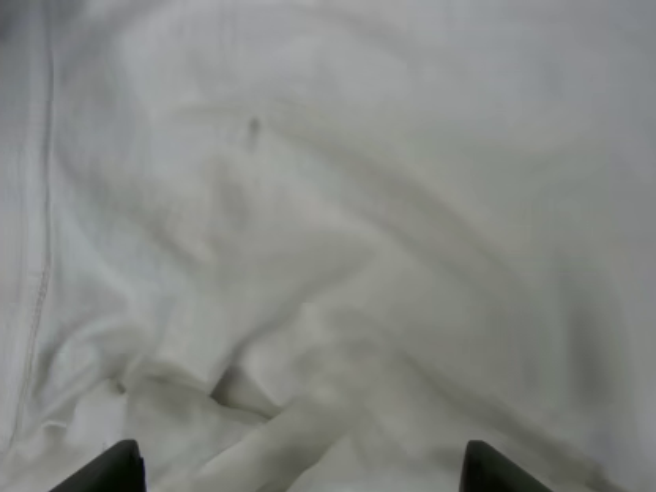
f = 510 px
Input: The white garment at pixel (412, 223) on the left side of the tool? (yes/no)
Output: No
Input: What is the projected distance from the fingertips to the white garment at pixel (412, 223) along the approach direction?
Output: Around 0.085 m
